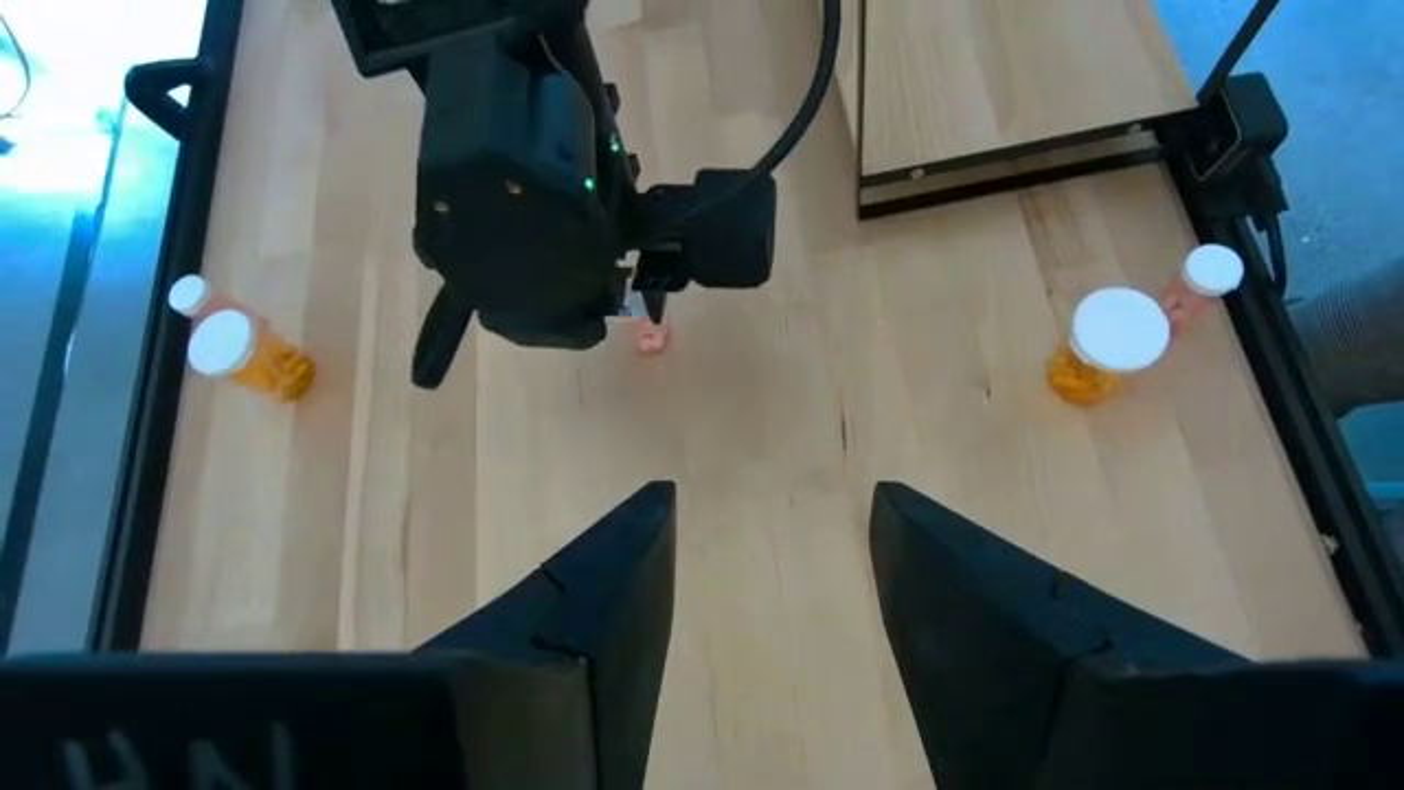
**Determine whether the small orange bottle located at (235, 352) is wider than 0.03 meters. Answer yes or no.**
Yes

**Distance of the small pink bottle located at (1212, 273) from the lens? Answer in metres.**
The small pink bottle located at (1212, 273) lies at roughly 0.362 meters from the camera.

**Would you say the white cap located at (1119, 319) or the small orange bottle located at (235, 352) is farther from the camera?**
For the white cap located at (1119, 319) versus the small orange bottle located at (235, 352), the deeper object is the small orange bottle.

